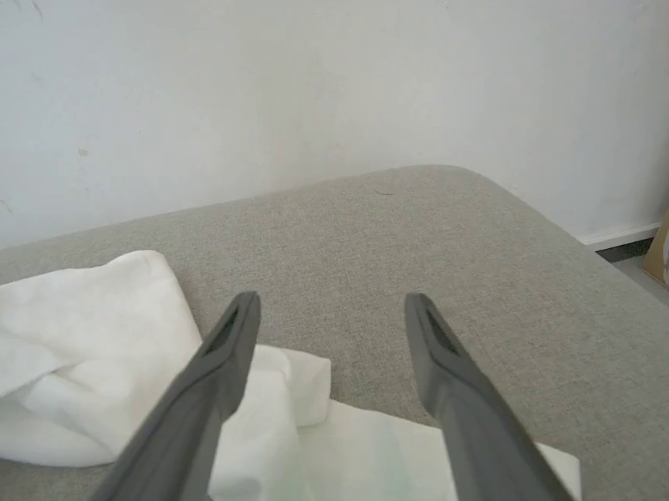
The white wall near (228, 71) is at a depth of 43.3 cm.
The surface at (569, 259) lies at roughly 27.0 cm from the camera.
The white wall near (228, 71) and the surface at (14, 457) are 40.2 cm apart.
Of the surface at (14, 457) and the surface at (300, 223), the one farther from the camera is the surface at (300, 223).
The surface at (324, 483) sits 14.8 cm from the camera.
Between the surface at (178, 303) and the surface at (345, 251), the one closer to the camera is the surface at (178, 303).
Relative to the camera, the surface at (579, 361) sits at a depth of 19.6 cm.
